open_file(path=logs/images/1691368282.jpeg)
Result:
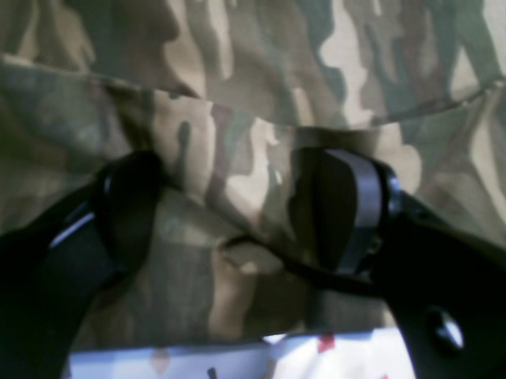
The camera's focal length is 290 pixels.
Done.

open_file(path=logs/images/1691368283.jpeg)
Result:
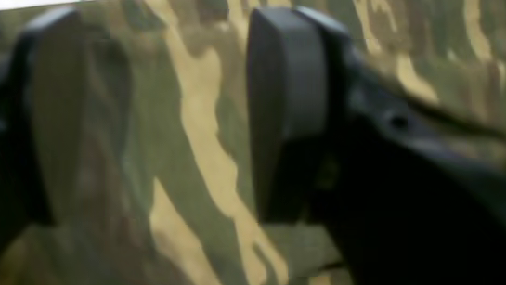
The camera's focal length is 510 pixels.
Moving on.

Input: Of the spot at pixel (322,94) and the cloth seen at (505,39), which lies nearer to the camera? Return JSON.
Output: {"value": "spot at pixel (322,94)"}
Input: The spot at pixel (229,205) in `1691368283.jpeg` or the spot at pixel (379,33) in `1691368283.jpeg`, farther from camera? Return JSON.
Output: {"value": "spot at pixel (379,33) in `1691368283.jpeg`"}
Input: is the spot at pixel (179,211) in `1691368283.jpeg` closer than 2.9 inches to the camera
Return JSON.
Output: {"value": false}
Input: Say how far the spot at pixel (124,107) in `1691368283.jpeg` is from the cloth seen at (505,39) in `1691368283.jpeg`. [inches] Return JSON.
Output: {"value_in": 8.7}
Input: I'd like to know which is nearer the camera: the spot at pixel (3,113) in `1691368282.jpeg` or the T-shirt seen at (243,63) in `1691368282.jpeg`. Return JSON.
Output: {"value": "spot at pixel (3,113) in `1691368282.jpeg`"}
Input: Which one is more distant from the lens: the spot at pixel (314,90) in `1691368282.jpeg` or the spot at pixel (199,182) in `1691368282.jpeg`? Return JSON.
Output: {"value": "spot at pixel (314,90) in `1691368282.jpeg`"}
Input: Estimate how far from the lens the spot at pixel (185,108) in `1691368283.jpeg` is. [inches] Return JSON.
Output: {"value_in": 6.3}
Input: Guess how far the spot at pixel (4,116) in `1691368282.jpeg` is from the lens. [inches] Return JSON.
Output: {"value_in": 3.8}
